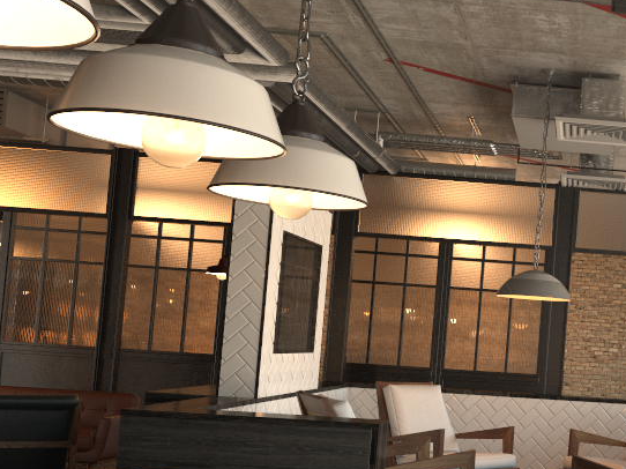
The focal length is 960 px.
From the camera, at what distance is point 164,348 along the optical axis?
10.6m

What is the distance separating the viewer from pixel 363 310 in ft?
33.1

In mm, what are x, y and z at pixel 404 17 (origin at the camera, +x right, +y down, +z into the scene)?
(529, -1268, 5881)

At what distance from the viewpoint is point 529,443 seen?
25.5 ft

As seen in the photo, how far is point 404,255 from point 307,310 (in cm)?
321

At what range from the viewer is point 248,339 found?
19.9 ft

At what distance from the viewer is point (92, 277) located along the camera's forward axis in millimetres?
10815

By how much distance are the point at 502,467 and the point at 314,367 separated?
4.98 ft

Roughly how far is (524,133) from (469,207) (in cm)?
162

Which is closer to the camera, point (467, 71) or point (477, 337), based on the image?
point (467, 71)

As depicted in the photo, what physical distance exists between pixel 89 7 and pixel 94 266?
32.3 ft

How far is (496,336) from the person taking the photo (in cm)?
972

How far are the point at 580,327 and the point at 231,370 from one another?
8.08m

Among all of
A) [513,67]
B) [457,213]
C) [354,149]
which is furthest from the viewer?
[457,213]

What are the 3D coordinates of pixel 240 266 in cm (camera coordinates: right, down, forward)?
(-39, 19, 614)

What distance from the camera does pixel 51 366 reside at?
35.5 feet

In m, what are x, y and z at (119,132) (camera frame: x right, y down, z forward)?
(-0.32, -0.18, 1.95)

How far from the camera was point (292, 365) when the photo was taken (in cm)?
669

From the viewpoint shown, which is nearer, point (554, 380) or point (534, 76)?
point (534, 76)

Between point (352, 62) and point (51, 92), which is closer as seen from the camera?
point (352, 62)

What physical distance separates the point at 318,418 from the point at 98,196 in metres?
5.38

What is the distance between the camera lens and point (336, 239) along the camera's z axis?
9153 mm

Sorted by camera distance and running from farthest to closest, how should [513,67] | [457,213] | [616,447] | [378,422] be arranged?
[457,213]
[616,447]
[513,67]
[378,422]
